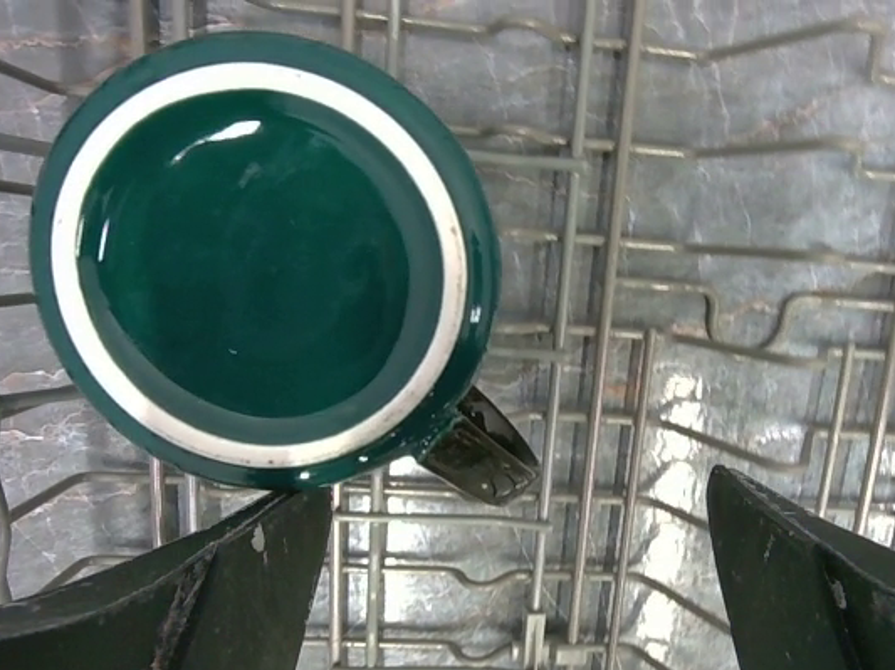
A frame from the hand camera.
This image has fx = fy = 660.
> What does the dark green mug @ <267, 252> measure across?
about 7.8 centimetres
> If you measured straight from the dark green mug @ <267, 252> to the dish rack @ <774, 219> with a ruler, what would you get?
about 16.6 centimetres
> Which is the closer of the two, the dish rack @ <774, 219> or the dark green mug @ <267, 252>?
the dark green mug
